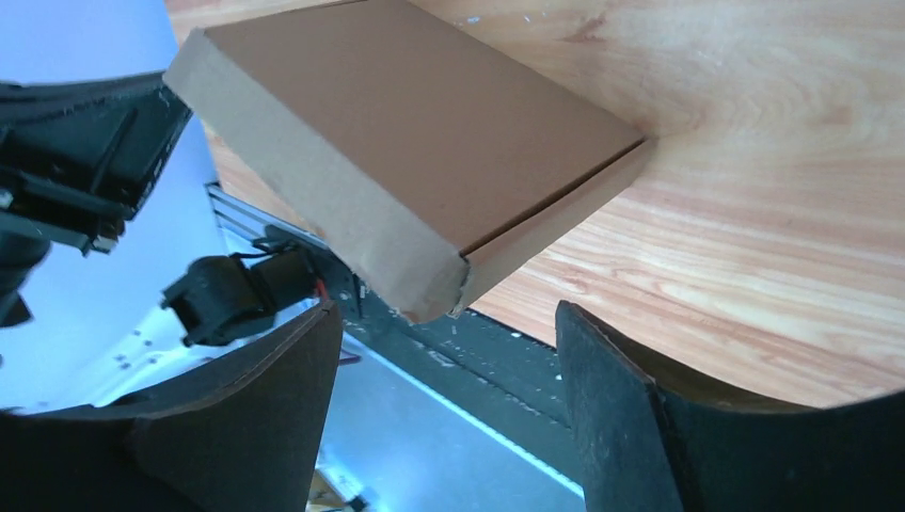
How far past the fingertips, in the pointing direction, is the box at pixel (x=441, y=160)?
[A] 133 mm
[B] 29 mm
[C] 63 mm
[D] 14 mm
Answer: C
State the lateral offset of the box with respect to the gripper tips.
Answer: Right 3 mm
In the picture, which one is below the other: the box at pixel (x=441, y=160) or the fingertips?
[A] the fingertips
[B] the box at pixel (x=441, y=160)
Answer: A
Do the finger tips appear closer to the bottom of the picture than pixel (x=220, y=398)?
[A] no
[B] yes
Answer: A
